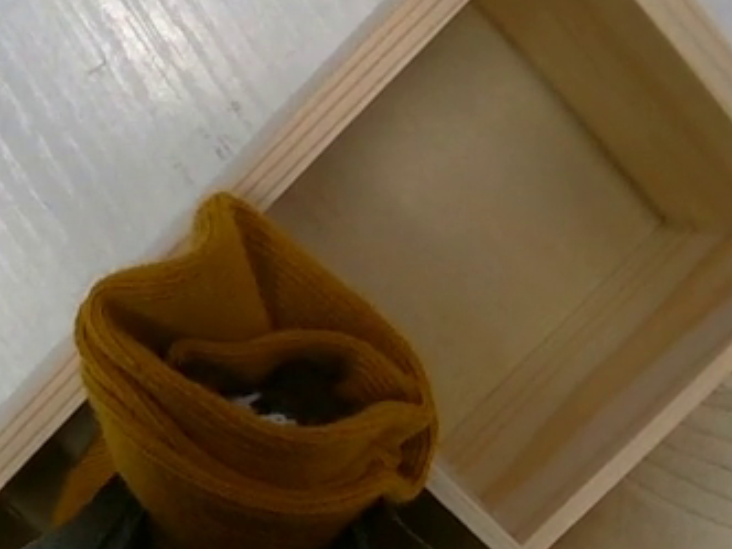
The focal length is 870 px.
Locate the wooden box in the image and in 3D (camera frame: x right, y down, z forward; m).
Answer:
(380, 58), at (0.002, -0.032, 0.135)

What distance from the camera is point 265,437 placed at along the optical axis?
0.11 meters

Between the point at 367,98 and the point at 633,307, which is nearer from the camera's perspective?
the point at 367,98

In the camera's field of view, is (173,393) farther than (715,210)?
No

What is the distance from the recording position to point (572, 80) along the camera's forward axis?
0.18 meters

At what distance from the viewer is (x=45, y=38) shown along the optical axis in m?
0.17

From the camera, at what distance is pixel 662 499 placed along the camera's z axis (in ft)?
0.53

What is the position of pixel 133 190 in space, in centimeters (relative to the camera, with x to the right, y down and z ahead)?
(-4.8, -1.7, 17.8)

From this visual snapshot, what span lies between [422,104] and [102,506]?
110mm

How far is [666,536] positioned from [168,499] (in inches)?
3.91

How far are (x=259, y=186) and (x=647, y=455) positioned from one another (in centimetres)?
8.8

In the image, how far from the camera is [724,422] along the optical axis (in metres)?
0.16

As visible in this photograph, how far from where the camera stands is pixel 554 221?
0.19 metres

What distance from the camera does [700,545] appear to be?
0.16 meters

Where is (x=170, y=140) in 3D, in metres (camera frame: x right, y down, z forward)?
(-0.040, -0.027, 0.178)

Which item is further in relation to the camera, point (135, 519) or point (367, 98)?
point (367, 98)

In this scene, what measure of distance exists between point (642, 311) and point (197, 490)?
0.354 feet

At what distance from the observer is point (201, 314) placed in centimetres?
12.3
